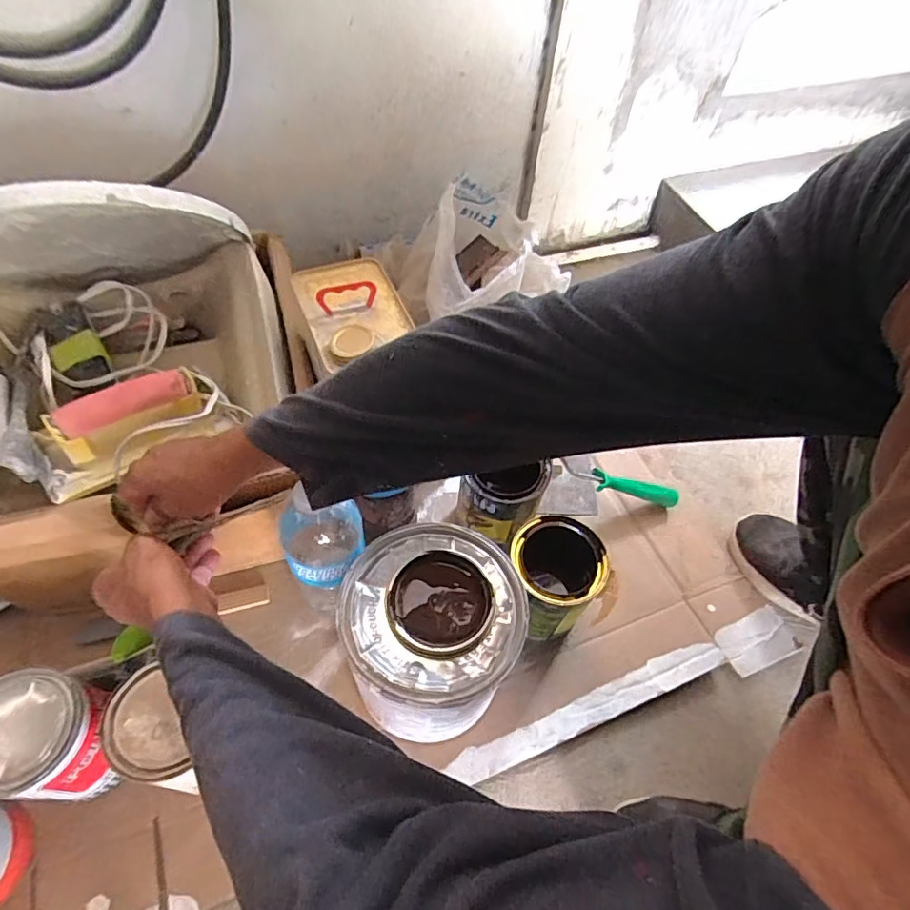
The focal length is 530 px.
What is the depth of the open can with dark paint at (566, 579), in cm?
62.0
